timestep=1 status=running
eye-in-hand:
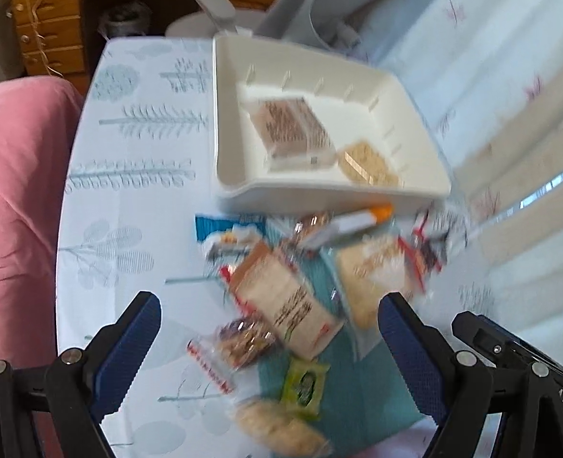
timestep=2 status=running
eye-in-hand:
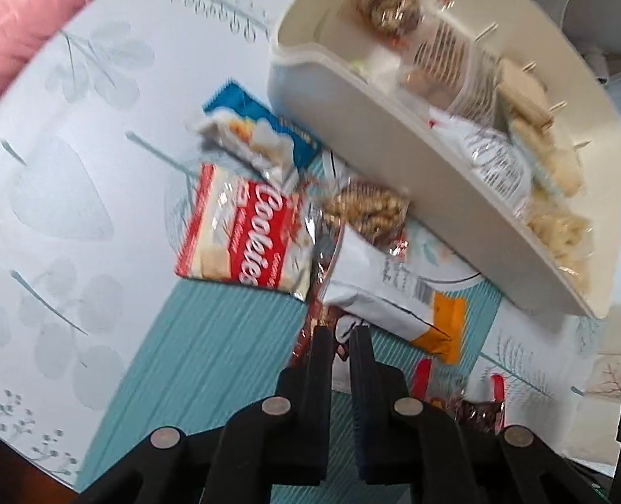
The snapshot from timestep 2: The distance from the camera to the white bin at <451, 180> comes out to one hundred ninety-nine millimetres.
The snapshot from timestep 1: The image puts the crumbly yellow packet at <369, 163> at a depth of four hundred six millimetres.
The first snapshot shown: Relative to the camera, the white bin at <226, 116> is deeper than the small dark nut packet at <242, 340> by one hundred thirty millimetres.
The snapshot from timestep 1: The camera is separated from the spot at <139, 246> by two hundred eighty-seven millimetres.
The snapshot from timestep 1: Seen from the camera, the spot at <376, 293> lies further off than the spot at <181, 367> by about sixty-three millimetres.
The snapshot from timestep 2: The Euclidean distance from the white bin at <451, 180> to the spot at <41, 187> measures two hundred seventy millimetres.
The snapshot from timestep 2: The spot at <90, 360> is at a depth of one hundred ninety-one millimetres.
